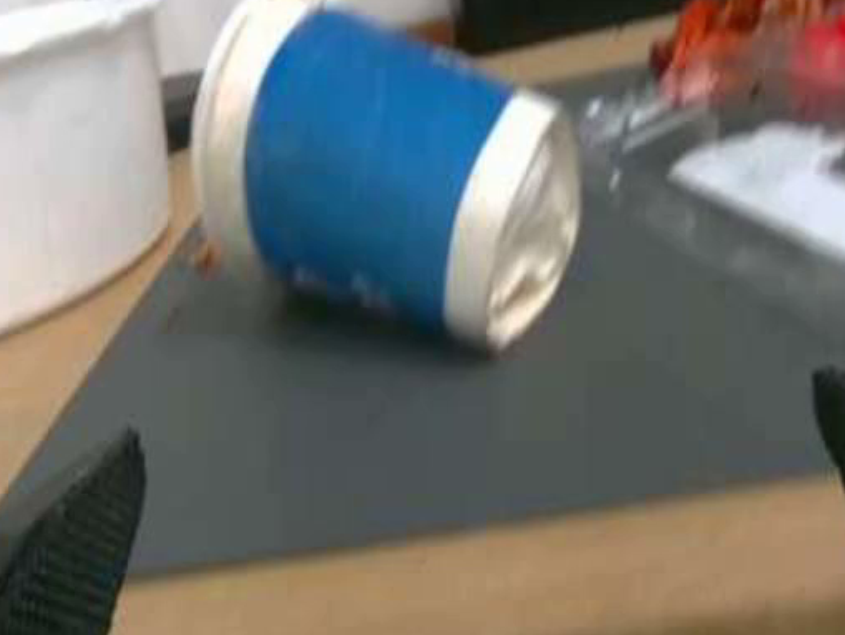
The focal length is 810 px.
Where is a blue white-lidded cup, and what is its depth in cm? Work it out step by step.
Location: (380, 185)
Opposite edges: (198, 101), (580, 219)
Span in the image = √((580 − 198)² + (219 − 101)²) = 400 px
Real span ≈ 13.3 cm
Depth = focal length × real span ÷ span in the image = 810 × 13.3 ÷ 400 = 26.9 cm
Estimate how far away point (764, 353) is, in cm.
22.4
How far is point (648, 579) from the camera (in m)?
0.167
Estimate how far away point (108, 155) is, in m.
0.364
